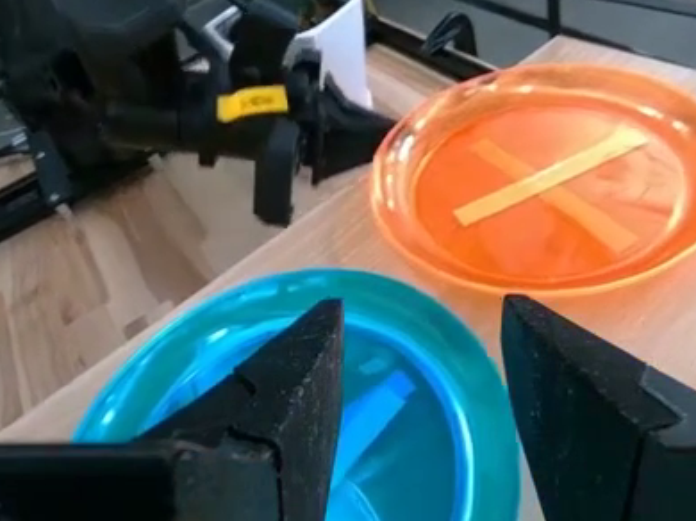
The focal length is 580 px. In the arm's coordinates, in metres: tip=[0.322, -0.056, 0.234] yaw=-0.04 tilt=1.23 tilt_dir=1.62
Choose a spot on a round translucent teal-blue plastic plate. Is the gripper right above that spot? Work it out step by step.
Round translucent teal-blue plastic plate: pixel (423, 479)
Where the gripper would land: (482, 497)
Error right in the image ~ -0.016 m
Error up in the image ~ 0.008 m
Image right, in the arm's axes = (cos(yaw), sin(yaw)) = (cos(-0.04), sin(-0.04)) = (0.999, -0.040)
Image up, in the arm's axes = (-sin(yaw), cos(yaw)) = (0.040, 0.999)
Move = error right * image right + error up * image up = -0.016 * (0.999, -0.040) + 0.008 * (0.040, 0.999) = (-0.016, 0.009) m
Target = tip + move = (0.322, -0.056) + (-0.016, 0.009) = (0.306, -0.047) m
Distance to move = sqrt((-0.016)**2 + 0.009**2) = 0.018 m
Lined up (within 0.02 m)? 0.018 < 0.02, so yes
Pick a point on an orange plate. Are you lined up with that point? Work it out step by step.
Orange plate: pixel (555, 177)
Where the gripper would land: (482, 497)
Error right in the image ~ 0.052 m
Error up in the image ~ 0.145 m
Image right, in the arm's axes = (cos(yaw), sin(yaw)) = (cos(-0.04), sin(-0.04)) = (0.999, -0.040)
Image up, in the arm's axes = (-sin(yaw), cos(yaw)) = (0.040, 0.999)
Move = error right * image right + error up * image up = 0.052 * (0.999, -0.040) + 0.145 * (0.040, 0.999) = (0.058, 0.143) m
Target = tip + move = (0.322, -0.056) + (0.058, 0.143) = (0.380, 0.087) m
Distance to move = sqrt(0.058**2 + 0.143**2) = 0.154 m
Lined up (within 0.02 m)? 0.154 >= 0.02, so no
